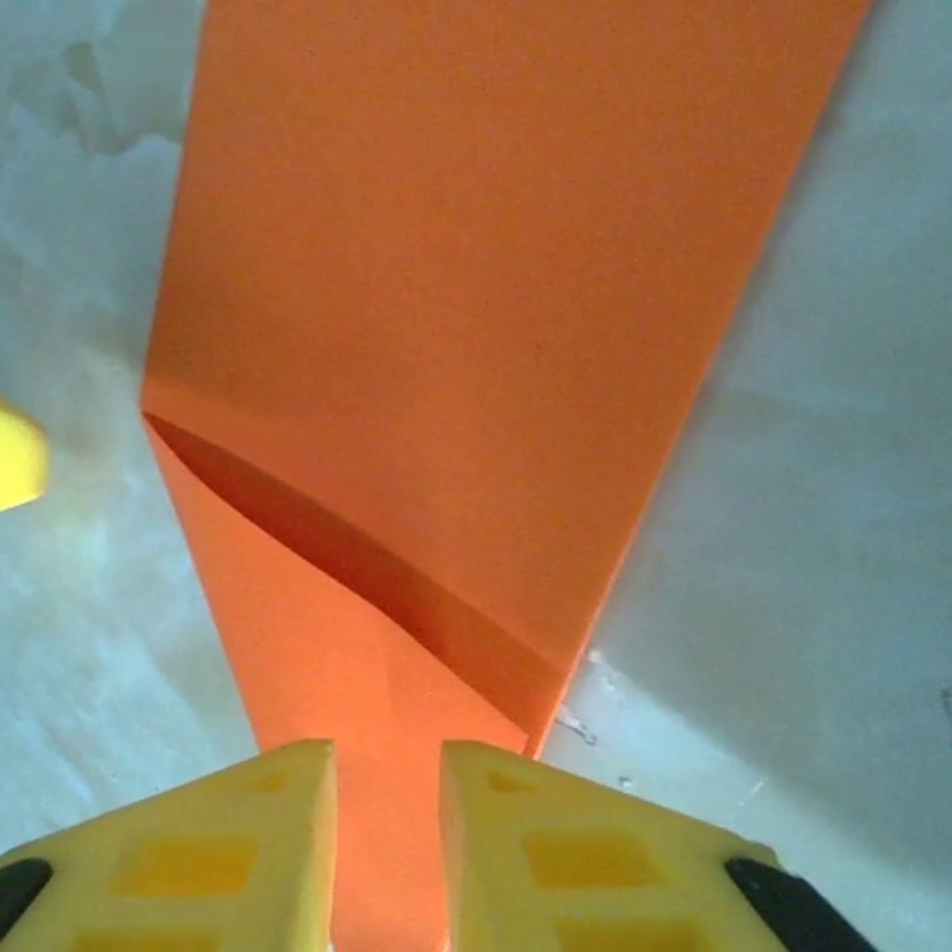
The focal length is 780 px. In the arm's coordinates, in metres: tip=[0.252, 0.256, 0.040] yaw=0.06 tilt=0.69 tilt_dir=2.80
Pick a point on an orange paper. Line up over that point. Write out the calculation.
Orange paper: pixel (471, 223)
Spot straight below the gripper: (510, 687)
Offset right in the image ~ -0.007 m
Offset up in the image ~ 0.067 m
Image right, in the arm's axes = (cos(yaw), sin(yaw)) = (cos(0.06), sin(0.06)) = (0.998, 0.060)
Image up, in the arm's axes = (-sin(yaw), cos(yaw)) = (-0.060, 0.998)
Move = offset right * image right + offset up * image up = -0.007 * (0.998, 0.060) + 0.067 * (-0.060, 0.998) = (-0.011, 0.066) m
Goal = tip + move = (0.252, 0.256) + (-0.011, 0.066) = (0.241, 0.322) m
Distance to move = sqrt((-0.011)**2 + 0.066**2) = 0.067 m
Lined up before moving (within 0.02 m)? 0.067 >= 0.02, so no
